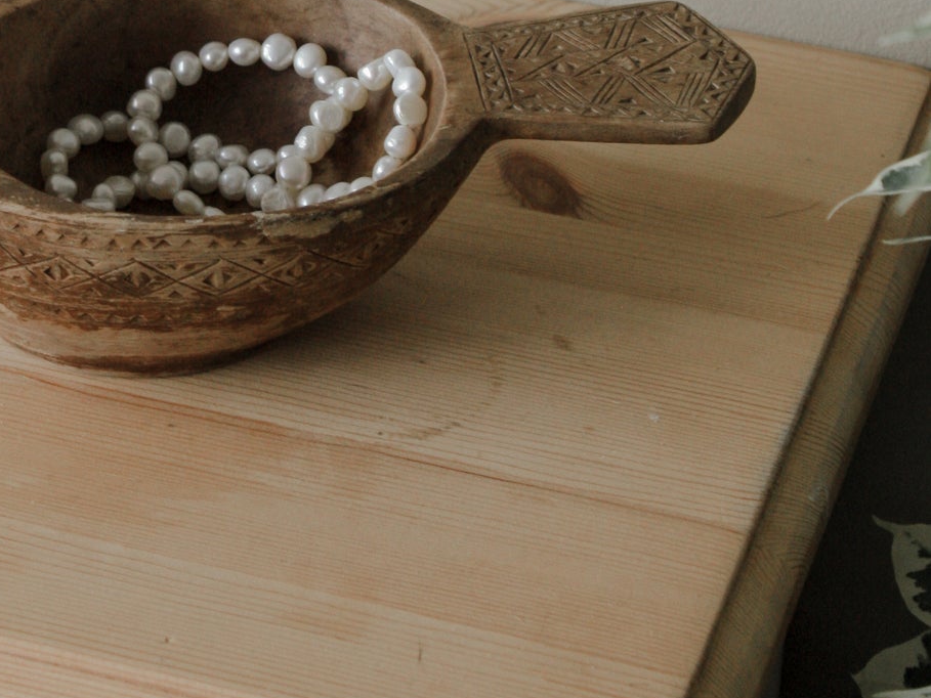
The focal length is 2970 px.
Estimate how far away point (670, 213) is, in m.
0.916
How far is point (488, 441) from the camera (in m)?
0.816
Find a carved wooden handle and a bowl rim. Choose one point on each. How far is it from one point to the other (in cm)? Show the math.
Carved wooden handle: at (612, 76), depth ≈ 85.9 cm
Bowl rim: at (38, 203), depth ≈ 78.3 cm
Gap across the image ≈ 16.6 cm
Depth gap = 85.9 − 78.3 = 7.6 cm
Total distance = √(gap across the image² + depth gap²) = √(16.6² + 7.6²) = 18.3 cm
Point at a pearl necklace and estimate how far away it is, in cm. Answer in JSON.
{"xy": [228, 161], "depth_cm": 91.5}
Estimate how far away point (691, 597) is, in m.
0.766
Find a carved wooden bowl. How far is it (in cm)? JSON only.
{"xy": [230, 258], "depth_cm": 78.1}
